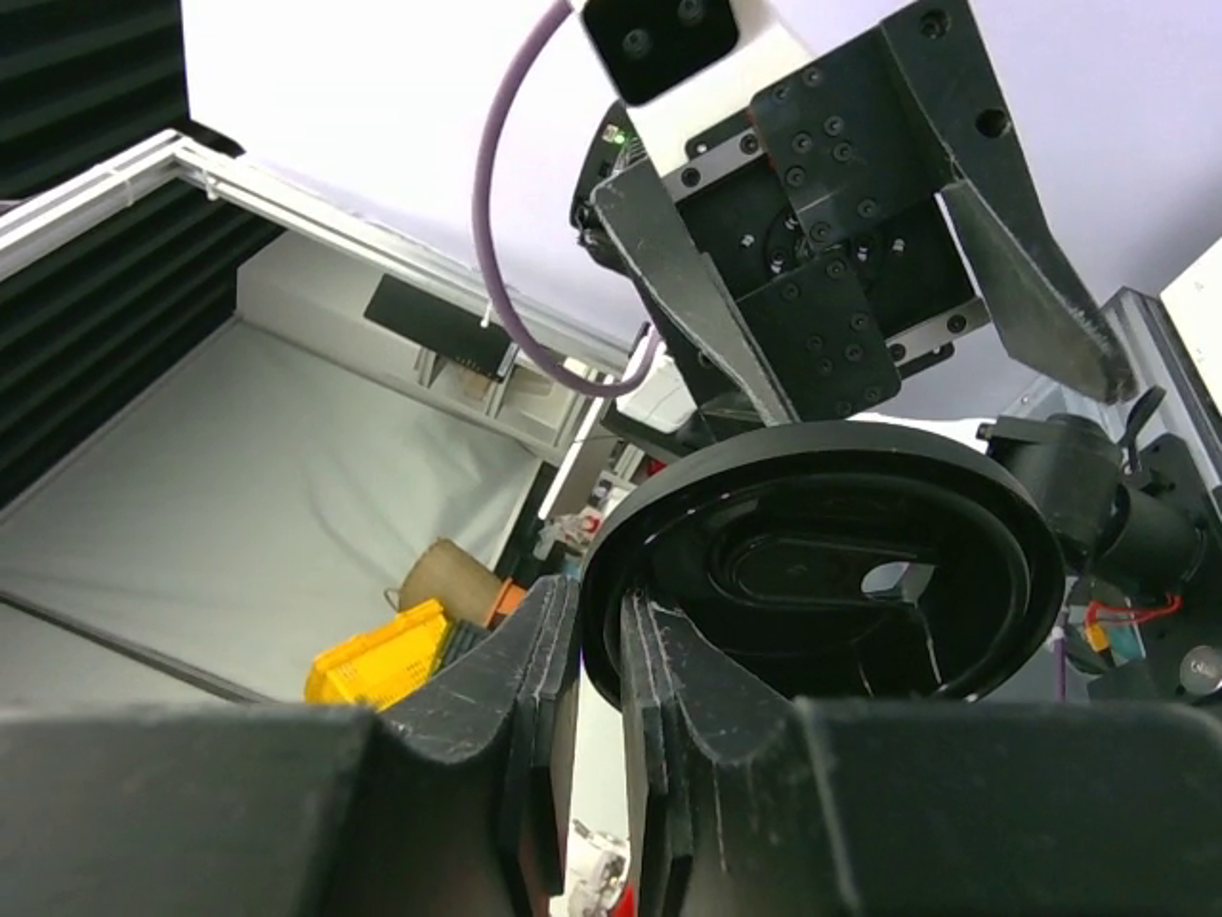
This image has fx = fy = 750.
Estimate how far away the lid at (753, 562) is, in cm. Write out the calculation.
Physical size ≈ 8.1 cm
Opposite edges: (584, 565), (1059, 557)
Size in pixels = sqrt((1059 - 584)^2 + (565 - 557)^2) = 475 px
Distance = focal length * physical size / size in pixels = 750 * 8.1 / 475 = 12.8 cm
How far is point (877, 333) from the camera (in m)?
0.225
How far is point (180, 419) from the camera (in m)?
3.975
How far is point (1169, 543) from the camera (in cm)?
46.1
